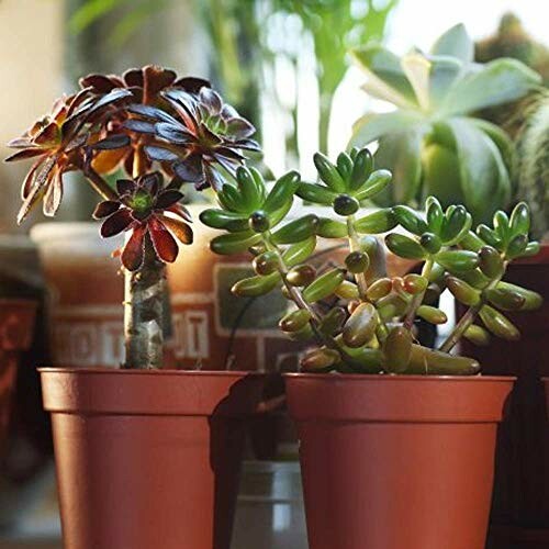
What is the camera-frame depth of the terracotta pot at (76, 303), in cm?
116.4
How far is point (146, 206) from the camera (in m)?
0.89
